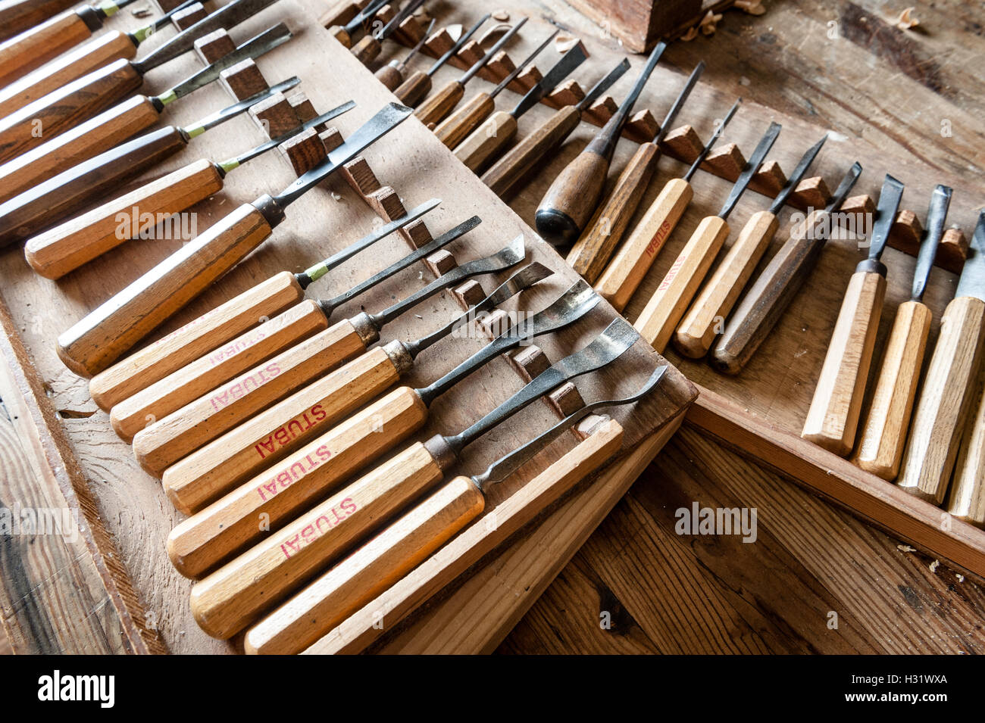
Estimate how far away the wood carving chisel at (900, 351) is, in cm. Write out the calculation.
Edges: (945, 186), (873, 474)
Physical size ~ 17.0 cm
Apparent size = sqrt((945 - 873)**2 + (474 - 186)**2) = 297 px
Focal length ~ 770 px
Depth = focal length * physical size / apparent size = 770 * 17.0 / 297 = 44.1 cm
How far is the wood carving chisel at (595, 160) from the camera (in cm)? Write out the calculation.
Edges: (665, 45), (540, 234)
Physical size ~ 15.4 cm
Apparent size = sqrt((665 - 540)**2 + (234 - 45)**2) = 227 px
Depth = focal length * physical size / apparent size = 770 * 15.4 / 227 = 52.2 cm
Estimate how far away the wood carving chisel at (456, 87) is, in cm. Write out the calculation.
Edges: (419, 119), (527, 18)
Physical size ~ 11.7 cm
Apparent size = sqrt((527 - 419)**2 + (119 - 18)**2) = 148 px
Depth = focal length * physical size / apparent size = 770 * 11.7 / 148 = 60.9 cm
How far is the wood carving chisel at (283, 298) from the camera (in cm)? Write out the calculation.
Edges: (92, 397), (438, 202)
Physical size ~ 21.6 cm
Apparent size = sqrt((438 - 92)**2 + (397 - 202)**2) = 397 px
Depth = focal length * physical size / apparent size = 770 * 21.6 / 397 = 41.9 cm
